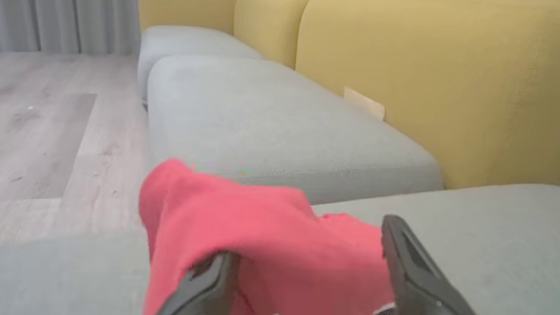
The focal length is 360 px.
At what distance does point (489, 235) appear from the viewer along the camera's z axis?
15.26 inches

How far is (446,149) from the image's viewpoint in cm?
79.1

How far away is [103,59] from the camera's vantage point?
3.091m

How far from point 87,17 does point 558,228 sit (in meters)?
3.672

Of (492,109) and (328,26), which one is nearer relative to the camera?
(492,109)

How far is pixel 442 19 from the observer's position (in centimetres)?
82.3

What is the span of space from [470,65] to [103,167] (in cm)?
119.8

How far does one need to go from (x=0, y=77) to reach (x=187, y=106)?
210.4 centimetres

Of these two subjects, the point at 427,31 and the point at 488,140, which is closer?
the point at 488,140

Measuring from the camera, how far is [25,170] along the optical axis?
125.2cm

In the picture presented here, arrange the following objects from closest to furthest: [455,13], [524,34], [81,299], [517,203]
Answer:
[81,299] < [517,203] < [524,34] < [455,13]

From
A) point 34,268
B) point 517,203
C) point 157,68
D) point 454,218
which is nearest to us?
point 34,268

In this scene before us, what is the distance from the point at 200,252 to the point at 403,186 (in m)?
0.660

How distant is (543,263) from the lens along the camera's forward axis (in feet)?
1.118

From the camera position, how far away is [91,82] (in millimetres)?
2387

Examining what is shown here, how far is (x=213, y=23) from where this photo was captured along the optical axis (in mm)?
2717

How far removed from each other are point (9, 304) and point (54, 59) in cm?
318.9

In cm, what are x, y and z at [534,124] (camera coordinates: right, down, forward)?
(49.7, -6.7, 66.6)

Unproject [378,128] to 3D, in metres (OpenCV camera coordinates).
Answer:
(0.233, -0.069, 0.841)

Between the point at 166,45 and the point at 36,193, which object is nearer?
the point at 36,193

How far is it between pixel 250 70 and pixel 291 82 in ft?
0.570

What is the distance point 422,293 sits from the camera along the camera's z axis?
72 millimetres

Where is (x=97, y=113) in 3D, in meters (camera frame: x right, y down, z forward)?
(-0.893, -0.212, 1.861)
